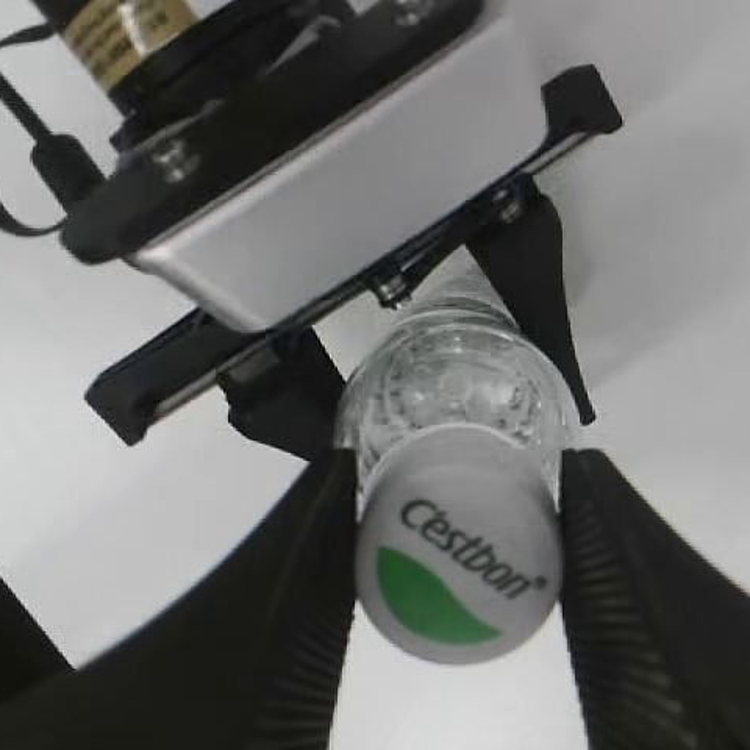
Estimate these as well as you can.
Operator: The white cap at (458, 571) within 3 cm of the fingers' ends?
Robot: yes
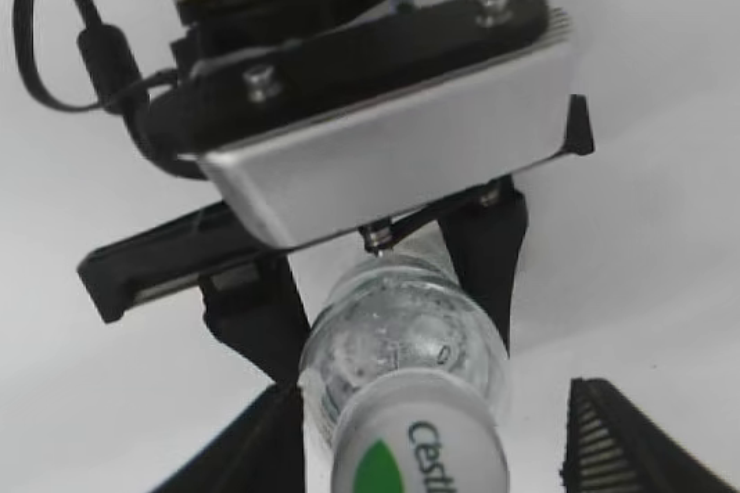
Operator: The white cap within 3 cm of the fingers' ends?
Robot: yes
